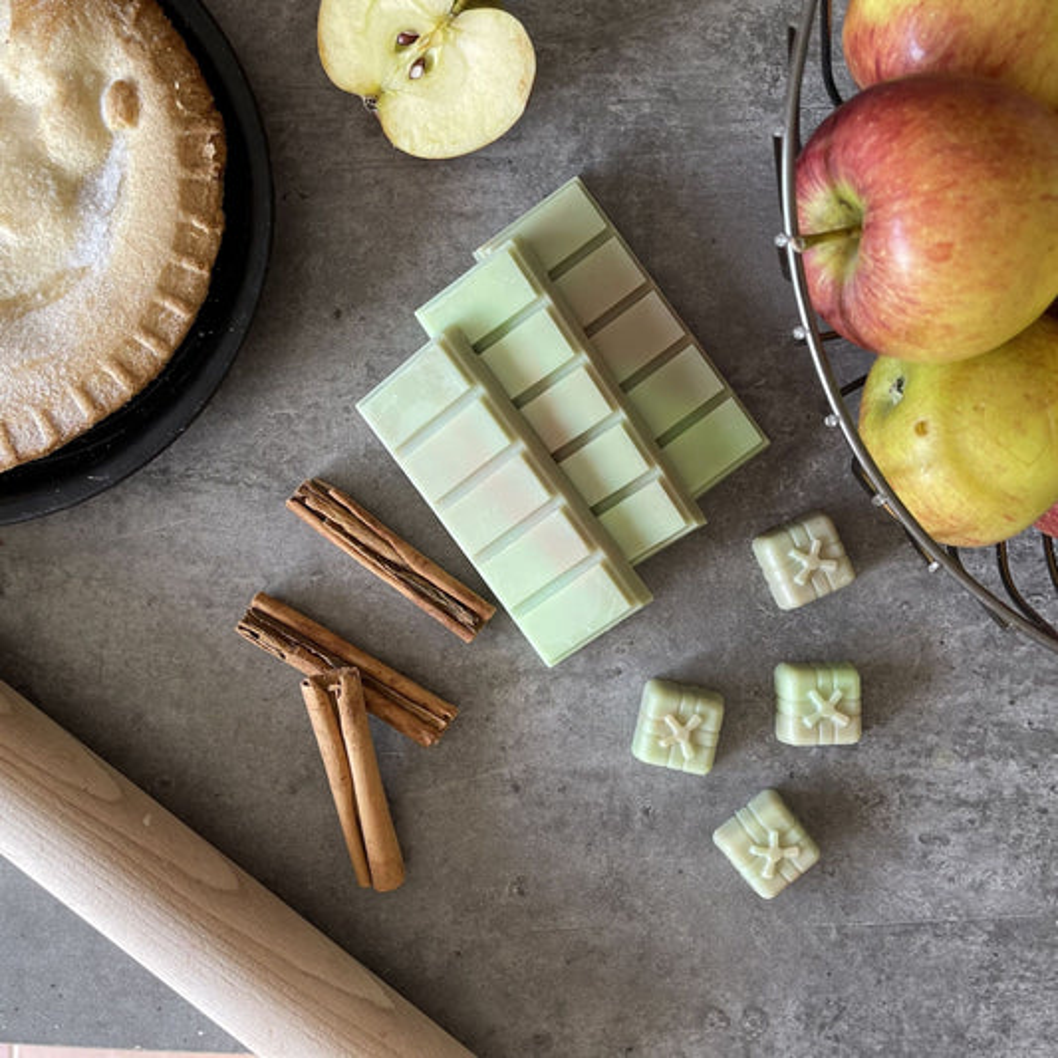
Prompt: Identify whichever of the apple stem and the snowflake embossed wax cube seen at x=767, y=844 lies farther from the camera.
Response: snowflake embossed wax cube

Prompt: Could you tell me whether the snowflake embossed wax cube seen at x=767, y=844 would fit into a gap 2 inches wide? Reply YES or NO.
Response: YES

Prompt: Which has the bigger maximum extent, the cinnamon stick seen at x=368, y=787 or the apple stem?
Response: cinnamon stick

